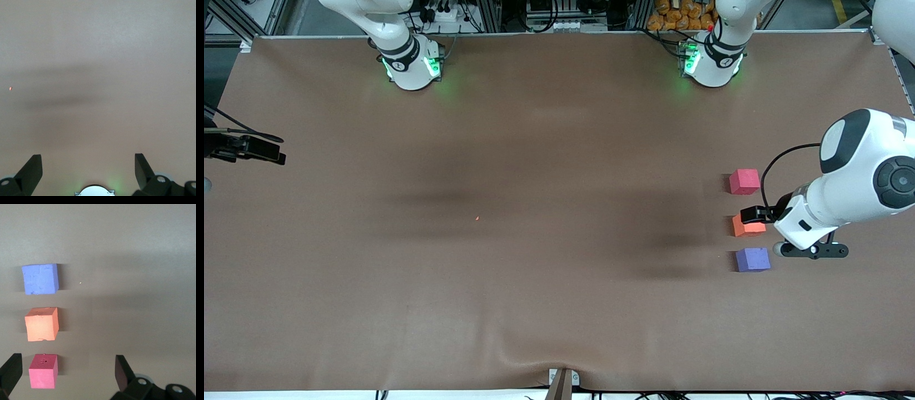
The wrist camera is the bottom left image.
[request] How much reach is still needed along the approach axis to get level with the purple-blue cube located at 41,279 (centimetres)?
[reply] Looks like 16.3 cm.
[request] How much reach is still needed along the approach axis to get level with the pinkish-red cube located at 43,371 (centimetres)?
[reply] Looks like 20.7 cm.
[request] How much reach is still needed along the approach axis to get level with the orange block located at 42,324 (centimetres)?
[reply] Looks like 18.2 cm.
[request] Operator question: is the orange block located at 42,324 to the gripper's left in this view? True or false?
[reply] true
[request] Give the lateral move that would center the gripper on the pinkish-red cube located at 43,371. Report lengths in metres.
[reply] It comes to 0.075 m left.
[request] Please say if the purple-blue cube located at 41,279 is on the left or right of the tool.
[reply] It's left for the purple-blue cube located at 41,279.
